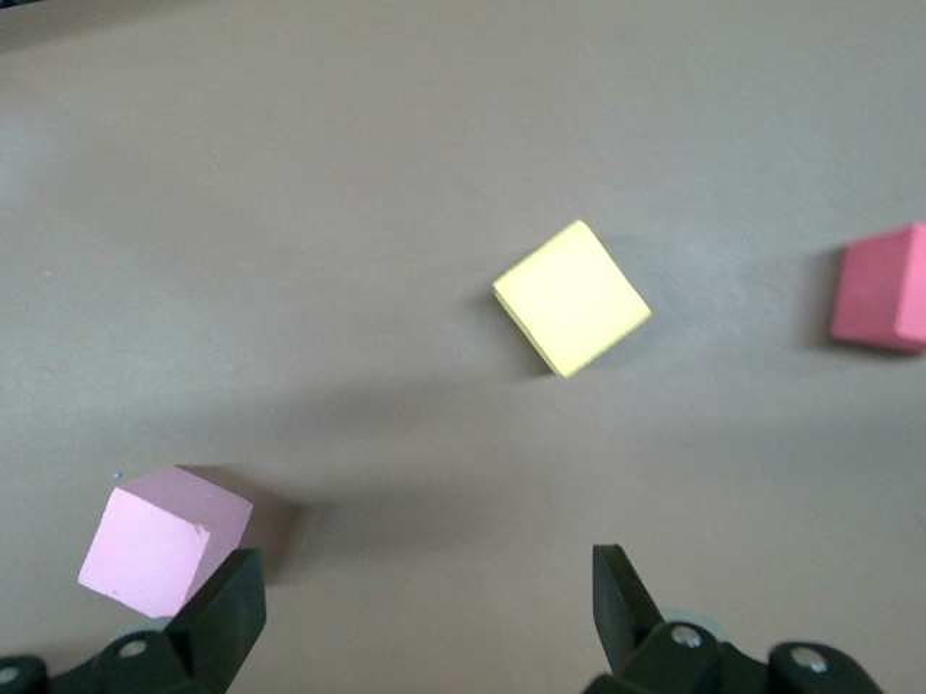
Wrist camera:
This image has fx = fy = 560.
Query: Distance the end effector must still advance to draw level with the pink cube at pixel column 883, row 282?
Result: 14.9 cm
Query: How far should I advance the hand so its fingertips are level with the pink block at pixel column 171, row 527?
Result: 14.9 cm
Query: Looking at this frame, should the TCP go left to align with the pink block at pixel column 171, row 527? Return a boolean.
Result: True
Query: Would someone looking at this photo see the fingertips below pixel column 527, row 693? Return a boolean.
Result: False
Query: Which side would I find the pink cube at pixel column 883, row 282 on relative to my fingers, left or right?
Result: Right
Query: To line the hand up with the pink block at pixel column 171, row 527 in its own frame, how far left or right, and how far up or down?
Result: 15.6 cm to the left / 5.9 cm down
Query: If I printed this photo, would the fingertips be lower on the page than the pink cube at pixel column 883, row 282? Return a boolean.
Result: True
